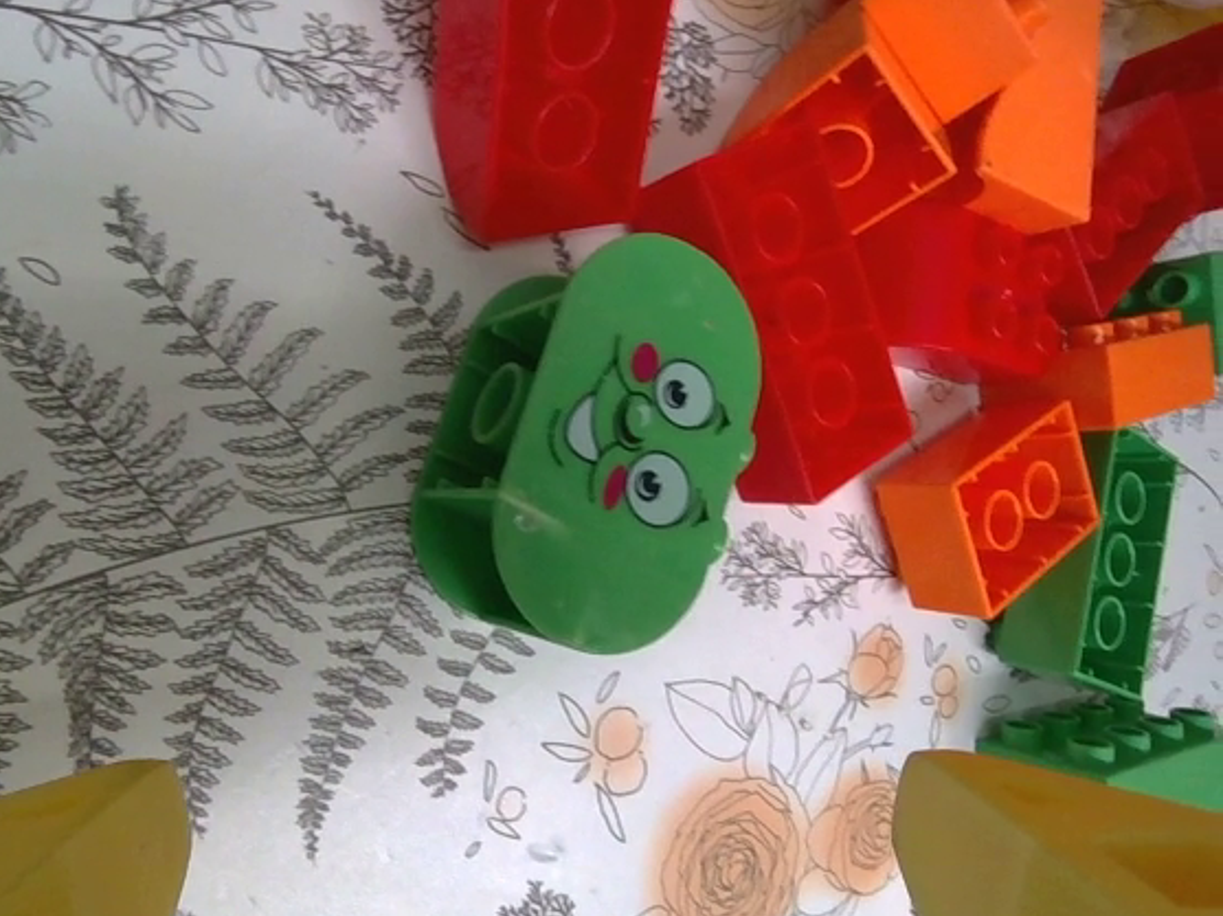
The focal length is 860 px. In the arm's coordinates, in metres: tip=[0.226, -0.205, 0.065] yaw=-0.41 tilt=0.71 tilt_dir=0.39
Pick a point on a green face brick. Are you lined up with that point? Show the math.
Green face brick: pixel (591, 451)
Spot straight below the gripper: (377, 704)
Offset right in the picture ≈ 0.020 m
Offset up in the picture ≈ 0.039 m
Picture right, in the arm's axes = (cos(yaw), sin(yaw)) = (cos(-0.41), sin(-0.41)) = (0.917, -0.399)
Picture up, in the arm's axes = (-sin(yaw), cos(yaw)) = (0.399, 0.917)
Move = offset right × picture right + offset up × picture up = 0.020 × (0.917, -0.399) + 0.039 × (0.399, 0.917) = (0.034, 0.028) m
Goal = tip + move = (0.226, -0.205) + (0.034, 0.028) = (0.260, -0.177) m
Length of the move = √(0.034² + 0.028²) = 0.044 m
Lined up (within 0.02 m)? 0.044 ≥ 0.02, so no
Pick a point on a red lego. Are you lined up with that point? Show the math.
Red lego: pixel (552, 38)
Spot straight below the gripper: (377, 704)
Offset right in the picture ≈ 0.018 m
Offset up in the picture ≈ 0.102 m
Picture right, in the arm's axes = (cos(yaw), sin(yaw)) = (cos(-0.41), sin(-0.41)) = (0.917, -0.399)
Picture up, in the arm's axes = (-sin(yaw), cos(yaw)) = (0.399, 0.917)
Move = offset right × picture right + offset up × picture up = 0.018 × (0.917, -0.399) + 0.102 × (0.399, 0.917) = (0.057, 0.086) m
Goal = tip + move = (0.226, -0.205) + (0.057, 0.086) = (0.283, -0.119) m
Length of the move = √(0.057² + 0.086²) = 0.103 m
Lined up (within 0.02 m)? 0.103 ≥ 0.02, so no
